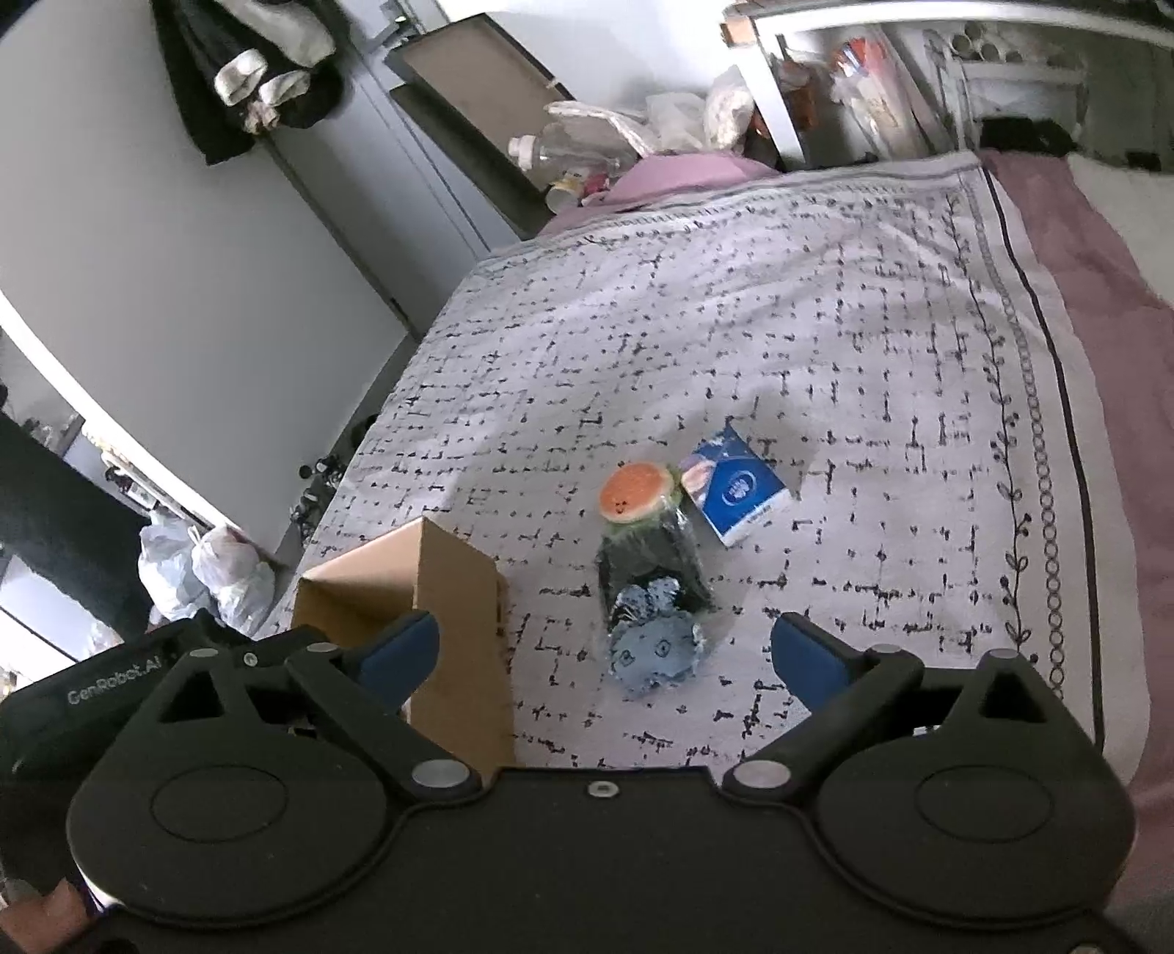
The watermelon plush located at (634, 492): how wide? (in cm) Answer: Approximately 5.8 centimeters.
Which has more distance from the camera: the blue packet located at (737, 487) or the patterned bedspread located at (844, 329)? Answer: Looks like the patterned bedspread.
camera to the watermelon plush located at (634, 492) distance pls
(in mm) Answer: Looks like 373 millimeters.
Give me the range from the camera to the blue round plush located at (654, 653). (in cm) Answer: 30.6 centimeters.
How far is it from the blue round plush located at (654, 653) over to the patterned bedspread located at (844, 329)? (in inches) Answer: They're about 11.8 inches apart.
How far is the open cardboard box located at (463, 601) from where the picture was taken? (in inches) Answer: Around 13.9 inches.
